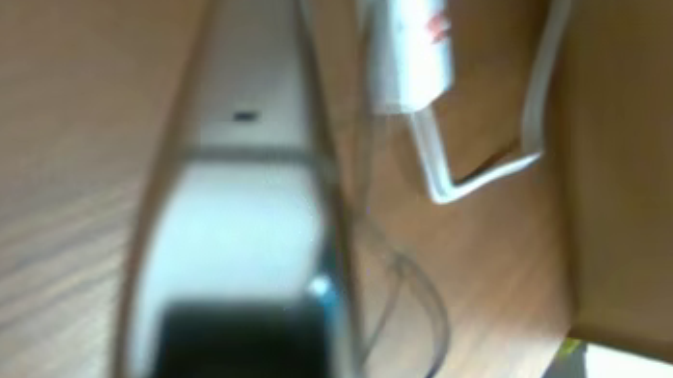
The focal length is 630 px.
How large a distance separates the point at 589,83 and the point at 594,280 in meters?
0.25

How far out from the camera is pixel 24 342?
0.23 metres

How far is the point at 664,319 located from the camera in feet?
2.62

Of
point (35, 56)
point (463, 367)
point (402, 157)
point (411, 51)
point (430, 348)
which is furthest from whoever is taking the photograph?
point (463, 367)

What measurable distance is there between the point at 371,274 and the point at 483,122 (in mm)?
211

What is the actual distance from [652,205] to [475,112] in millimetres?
324

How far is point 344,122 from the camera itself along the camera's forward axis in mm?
395

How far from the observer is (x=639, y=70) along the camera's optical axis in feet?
2.35

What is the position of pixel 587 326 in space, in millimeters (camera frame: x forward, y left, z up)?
(857, -320, -177)

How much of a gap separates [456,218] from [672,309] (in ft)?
1.32

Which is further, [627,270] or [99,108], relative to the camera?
[627,270]

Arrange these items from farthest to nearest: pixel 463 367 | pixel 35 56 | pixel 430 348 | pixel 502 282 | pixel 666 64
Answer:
pixel 666 64 > pixel 502 282 > pixel 463 367 > pixel 430 348 > pixel 35 56

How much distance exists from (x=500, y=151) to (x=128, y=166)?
422 millimetres

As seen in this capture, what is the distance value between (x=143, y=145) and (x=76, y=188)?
0.124 ft

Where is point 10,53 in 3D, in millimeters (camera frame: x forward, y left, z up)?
(217, 121, 50)

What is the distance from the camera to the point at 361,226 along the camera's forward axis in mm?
418

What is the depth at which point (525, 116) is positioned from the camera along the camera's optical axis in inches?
25.85

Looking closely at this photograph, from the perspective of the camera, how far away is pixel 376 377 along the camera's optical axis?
1.460 ft

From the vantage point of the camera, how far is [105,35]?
0.821ft

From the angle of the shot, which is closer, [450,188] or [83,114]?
[83,114]

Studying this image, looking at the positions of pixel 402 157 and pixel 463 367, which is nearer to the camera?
pixel 402 157

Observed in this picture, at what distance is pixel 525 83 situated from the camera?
2.143 feet

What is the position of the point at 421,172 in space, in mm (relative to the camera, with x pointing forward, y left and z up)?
(482, -62, 13)
